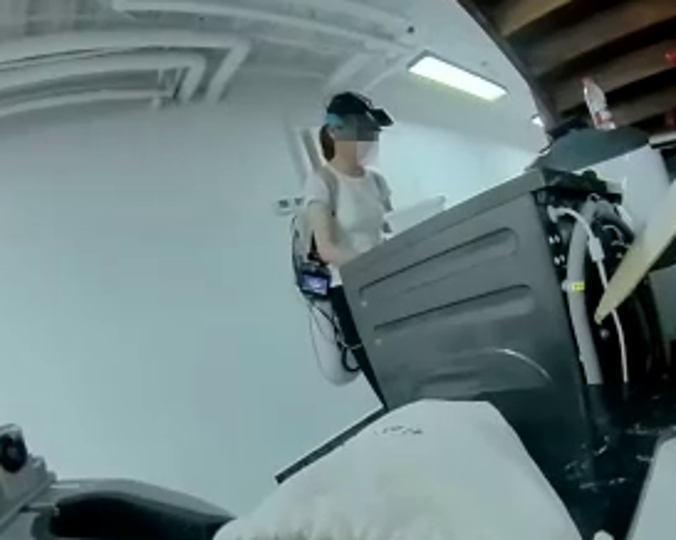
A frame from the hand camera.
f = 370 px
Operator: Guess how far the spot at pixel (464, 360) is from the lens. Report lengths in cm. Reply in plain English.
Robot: It's roughly 65.5 cm from the lens.
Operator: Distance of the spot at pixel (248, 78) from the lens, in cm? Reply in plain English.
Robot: Maybe 250.2 cm.
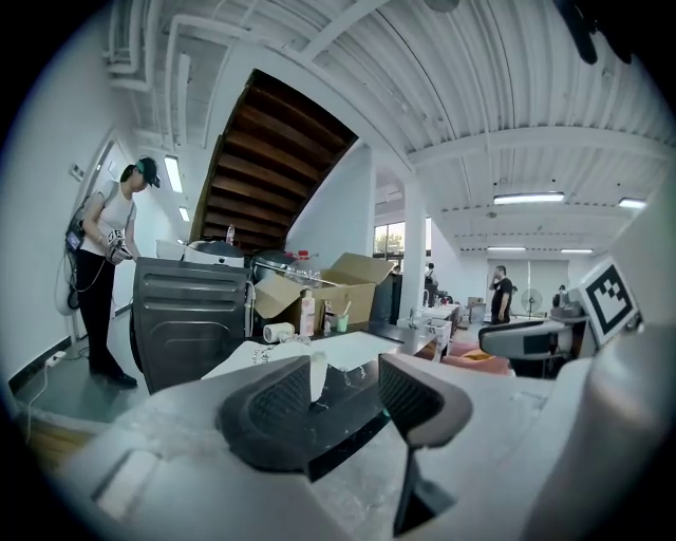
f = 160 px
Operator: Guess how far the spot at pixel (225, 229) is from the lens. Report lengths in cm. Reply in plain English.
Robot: It's roughly 191.6 cm from the lens.
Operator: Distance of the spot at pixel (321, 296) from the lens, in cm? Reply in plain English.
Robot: Maybe 82.4 cm.
